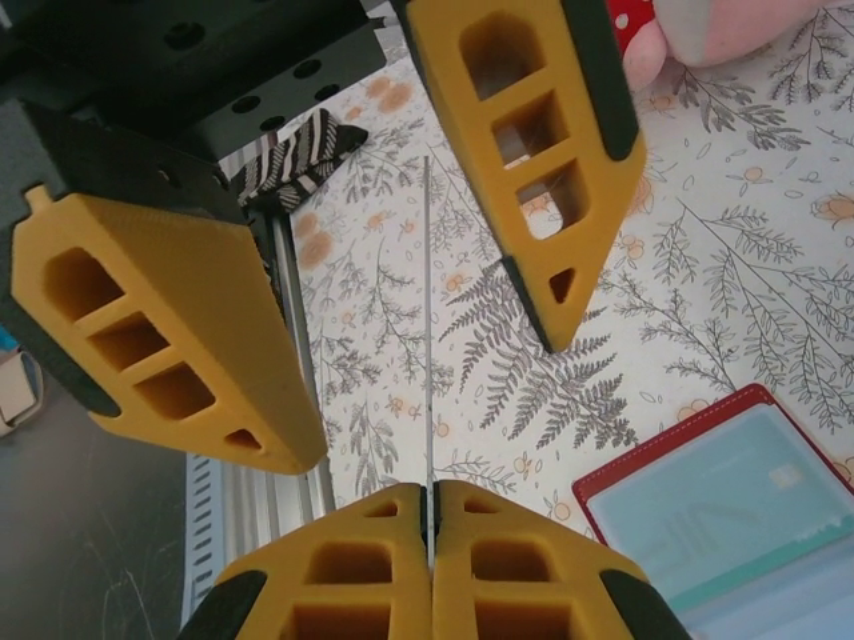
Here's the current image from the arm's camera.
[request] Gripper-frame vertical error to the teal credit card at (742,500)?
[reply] 10.0 cm down
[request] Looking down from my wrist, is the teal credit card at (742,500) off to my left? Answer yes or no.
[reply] no
